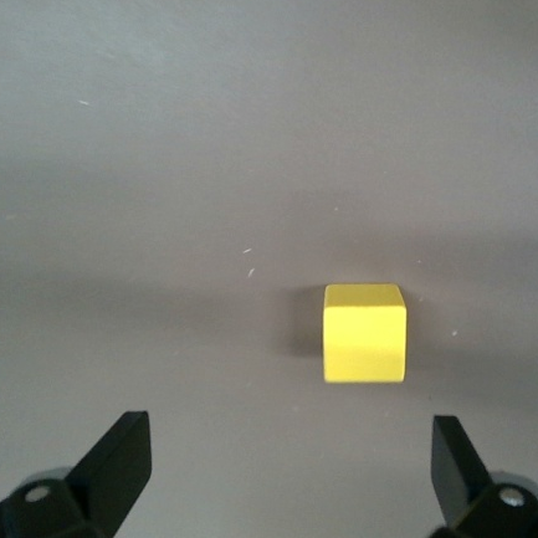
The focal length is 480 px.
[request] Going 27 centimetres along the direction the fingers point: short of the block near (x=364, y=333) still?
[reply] no
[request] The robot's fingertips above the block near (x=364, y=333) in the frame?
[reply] no
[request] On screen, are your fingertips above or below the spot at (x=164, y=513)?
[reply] above
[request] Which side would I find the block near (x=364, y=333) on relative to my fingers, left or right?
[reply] right
